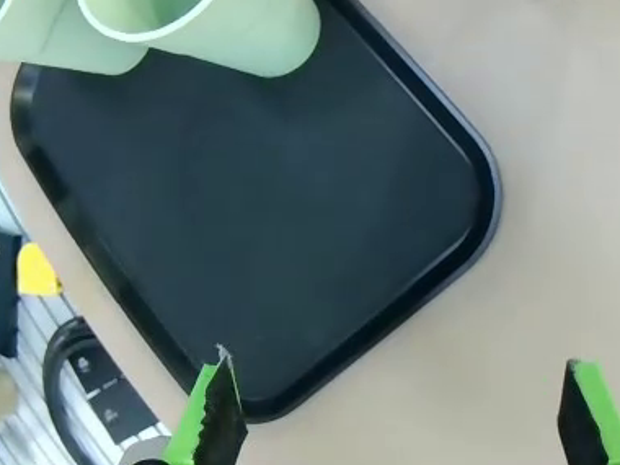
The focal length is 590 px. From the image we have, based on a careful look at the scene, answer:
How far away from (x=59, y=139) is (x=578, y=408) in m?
0.426

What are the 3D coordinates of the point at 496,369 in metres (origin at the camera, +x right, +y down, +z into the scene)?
(0.117, 0.088, 0.358)

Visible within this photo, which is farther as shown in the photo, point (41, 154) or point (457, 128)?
point (41, 154)

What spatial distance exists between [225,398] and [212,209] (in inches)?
10.89

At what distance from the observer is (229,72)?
0.391m

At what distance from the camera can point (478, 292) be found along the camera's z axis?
357 millimetres

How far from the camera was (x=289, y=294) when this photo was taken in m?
0.389

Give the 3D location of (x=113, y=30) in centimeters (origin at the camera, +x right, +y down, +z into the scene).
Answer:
(-8.7, -8.6, 23.9)

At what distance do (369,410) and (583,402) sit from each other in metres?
0.287

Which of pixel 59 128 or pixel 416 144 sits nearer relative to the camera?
pixel 416 144

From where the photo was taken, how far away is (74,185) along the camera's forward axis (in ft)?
1.429

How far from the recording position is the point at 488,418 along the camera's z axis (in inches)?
14.24

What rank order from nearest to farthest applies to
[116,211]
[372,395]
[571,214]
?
[571,214] → [372,395] → [116,211]

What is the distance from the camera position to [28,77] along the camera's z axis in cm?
43.5

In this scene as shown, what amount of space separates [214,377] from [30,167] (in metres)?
0.369

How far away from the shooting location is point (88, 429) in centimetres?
63.4

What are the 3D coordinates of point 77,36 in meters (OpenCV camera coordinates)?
(-0.143, -0.115, 0.327)

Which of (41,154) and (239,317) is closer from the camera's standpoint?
(239,317)

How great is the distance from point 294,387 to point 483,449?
5.25 inches

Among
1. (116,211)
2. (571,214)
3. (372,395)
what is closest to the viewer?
(571,214)

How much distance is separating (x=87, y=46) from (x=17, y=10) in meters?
0.082

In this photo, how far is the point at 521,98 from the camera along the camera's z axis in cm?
34.0

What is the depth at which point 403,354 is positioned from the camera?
1.229 ft
